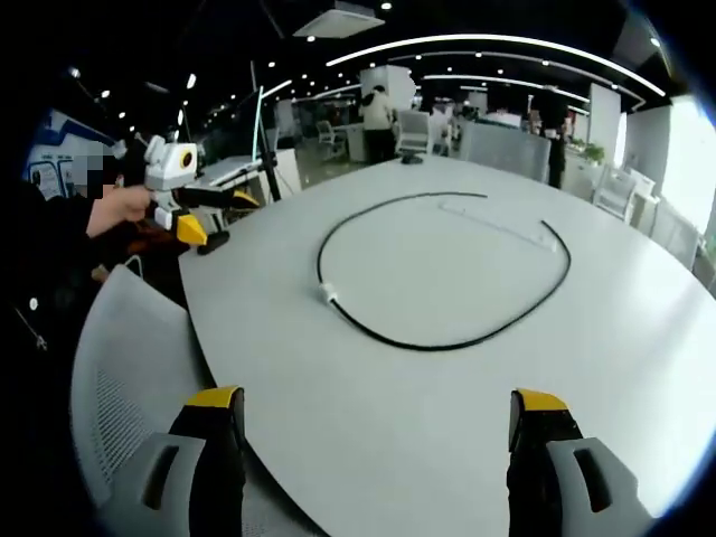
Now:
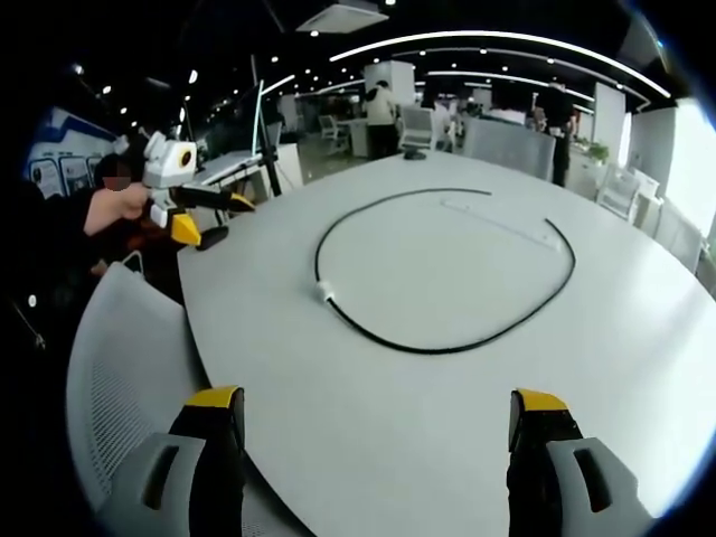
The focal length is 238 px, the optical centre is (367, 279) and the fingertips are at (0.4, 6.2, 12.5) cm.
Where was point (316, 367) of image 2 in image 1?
[319, 365]
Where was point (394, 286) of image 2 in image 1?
[394, 287]
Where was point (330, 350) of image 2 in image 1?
[333, 349]
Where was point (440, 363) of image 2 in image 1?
[440, 360]
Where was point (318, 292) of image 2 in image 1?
[321, 293]
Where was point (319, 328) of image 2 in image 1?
[321, 328]
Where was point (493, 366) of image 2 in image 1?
[492, 363]
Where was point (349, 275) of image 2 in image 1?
[351, 277]
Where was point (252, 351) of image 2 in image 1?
[255, 351]
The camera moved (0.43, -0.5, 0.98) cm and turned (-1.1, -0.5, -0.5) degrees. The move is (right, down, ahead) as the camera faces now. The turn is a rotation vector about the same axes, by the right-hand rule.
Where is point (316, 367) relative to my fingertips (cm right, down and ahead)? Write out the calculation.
Match in image 1: (319, 365)
Lens distortion: small
Corrected for the turn = (319, 365) rotated by (1.1, 0.5, 0.5) degrees = (321, 359)
Shift in y = 359 - 367 = -8 px, too small to triangulate
Depth: about 24.9 cm
Right of the camera: about -5.8 cm
Down from the camera: about 9.9 cm
Offset = (right, down, depth) - fingertips = (-5.8, 9.9, 24.9) - (0.4, 6.2, 12.5) = (-6.2, 3.7, 12.4) cm
Between the fingers? no
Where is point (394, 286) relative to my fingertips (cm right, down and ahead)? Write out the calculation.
Match in image 1: (394, 287)
Lens distortion: small
Corrected for the turn = (394, 287) rotated by (1.1, 0.5, 0.5) degrees = (396, 283)
Shift in y = 283 - 286 = -3 px, too small to triangulate
Depth: about 33.7 cm
Right of the camera = (x - centre x) * depth / focal length = (394 - 367) * 33.7 / 238 = 3.8 cm
Down from the camera = (y - centre y) * depth / focal length = (286 - 279) * 33.7 / 238 = 1.0 cm
Offset = (right, down, depth) - fingertips = (3.8, 1.0, 33.7) - (0.4, 6.2, 12.5) = (3.4, -5.2, 21.2) cm
Between the fingers? no
